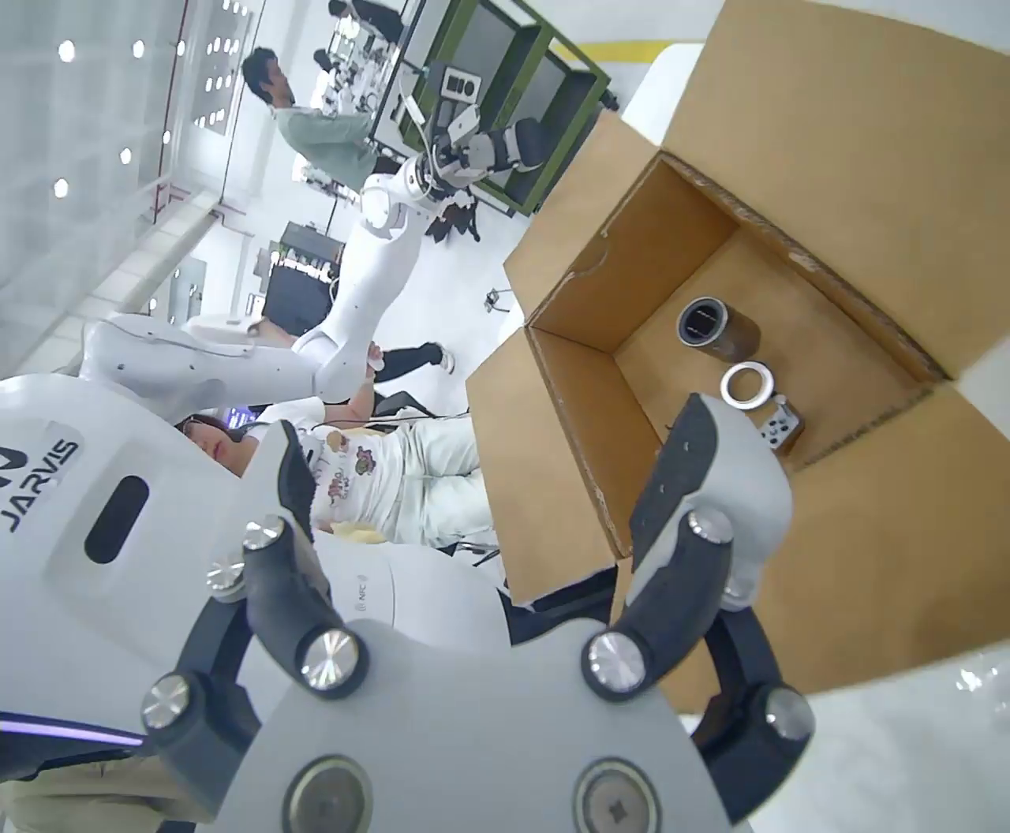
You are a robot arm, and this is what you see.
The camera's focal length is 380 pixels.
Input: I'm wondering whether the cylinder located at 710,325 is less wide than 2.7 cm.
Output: no
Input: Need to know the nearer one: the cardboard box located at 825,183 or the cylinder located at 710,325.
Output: cardboard box
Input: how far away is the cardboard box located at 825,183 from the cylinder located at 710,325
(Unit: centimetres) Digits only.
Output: 18.2
